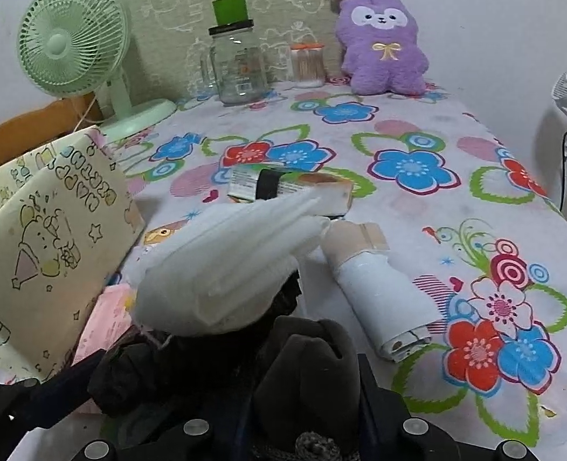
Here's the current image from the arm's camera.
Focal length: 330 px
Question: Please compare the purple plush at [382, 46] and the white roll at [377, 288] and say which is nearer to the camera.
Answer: white roll

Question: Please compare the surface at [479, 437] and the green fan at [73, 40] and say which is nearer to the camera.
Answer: surface at [479, 437]

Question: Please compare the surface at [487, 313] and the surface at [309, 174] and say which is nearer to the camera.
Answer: surface at [487, 313]

